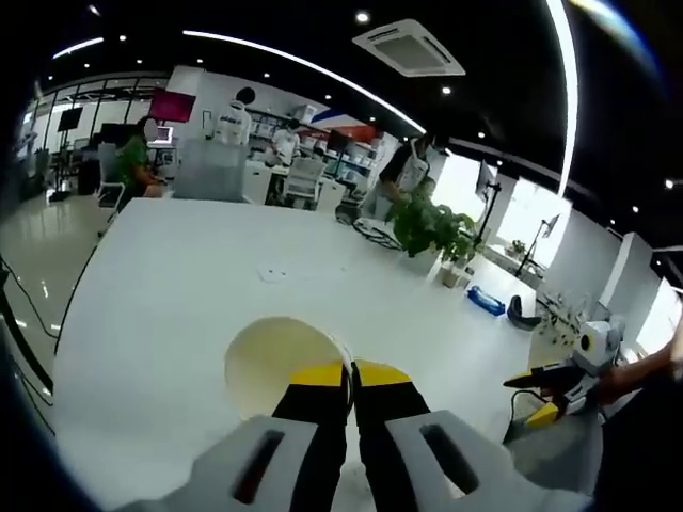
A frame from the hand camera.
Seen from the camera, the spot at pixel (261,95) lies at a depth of 3.69 metres.
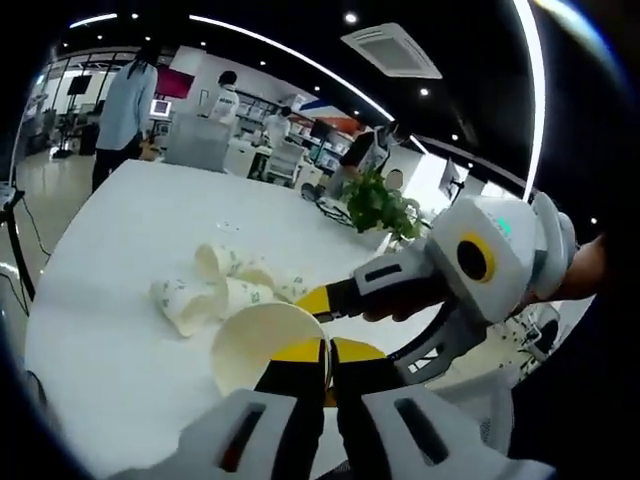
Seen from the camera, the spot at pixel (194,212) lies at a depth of 0.55 metres.
